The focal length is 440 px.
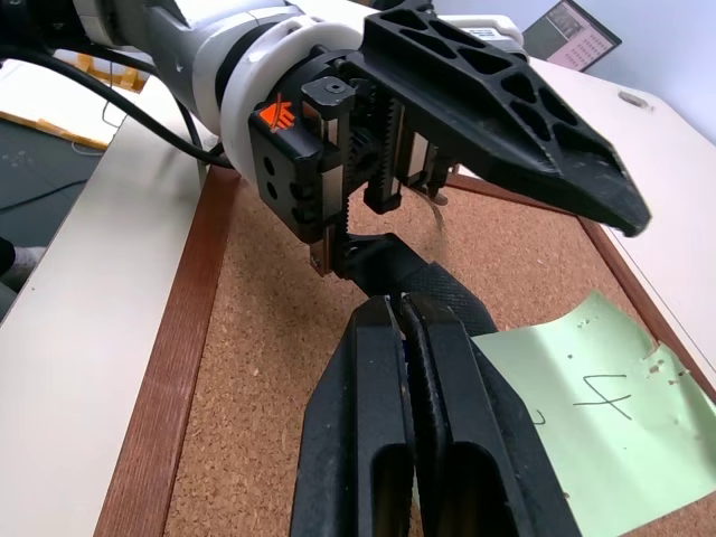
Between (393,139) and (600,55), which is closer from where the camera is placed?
(393,139)

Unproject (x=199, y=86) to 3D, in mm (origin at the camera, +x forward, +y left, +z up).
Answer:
(165, 57, 69)

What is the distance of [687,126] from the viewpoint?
2.332ft

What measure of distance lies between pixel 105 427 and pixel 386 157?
130 millimetres

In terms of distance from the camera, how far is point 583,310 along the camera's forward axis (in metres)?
0.139

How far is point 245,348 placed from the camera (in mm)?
174

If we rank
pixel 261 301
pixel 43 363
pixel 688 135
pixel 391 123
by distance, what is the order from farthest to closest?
1. pixel 688 135
2. pixel 261 301
3. pixel 43 363
4. pixel 391 123

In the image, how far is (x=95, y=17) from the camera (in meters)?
0.197

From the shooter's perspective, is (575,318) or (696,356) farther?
(696,356)

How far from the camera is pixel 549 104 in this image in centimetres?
9.0

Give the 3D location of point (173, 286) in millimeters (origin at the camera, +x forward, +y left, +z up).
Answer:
(187, 75, -8)

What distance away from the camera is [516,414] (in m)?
0.064

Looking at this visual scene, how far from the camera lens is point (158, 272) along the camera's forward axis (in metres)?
0.197

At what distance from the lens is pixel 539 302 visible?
0.253 meters

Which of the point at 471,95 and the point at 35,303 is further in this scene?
the point at 35,303

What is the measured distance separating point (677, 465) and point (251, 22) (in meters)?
0.192

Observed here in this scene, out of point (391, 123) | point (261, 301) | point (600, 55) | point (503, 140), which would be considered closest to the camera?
point (503, 140)

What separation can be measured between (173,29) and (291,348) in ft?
0.433

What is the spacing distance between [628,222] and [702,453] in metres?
0.076

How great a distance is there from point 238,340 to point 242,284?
3.0cm

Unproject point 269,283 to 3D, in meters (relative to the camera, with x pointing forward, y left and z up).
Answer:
(0.201, 0.037, -0.007)

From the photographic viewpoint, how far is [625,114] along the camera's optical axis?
2.134 feet

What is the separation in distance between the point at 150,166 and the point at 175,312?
110mm
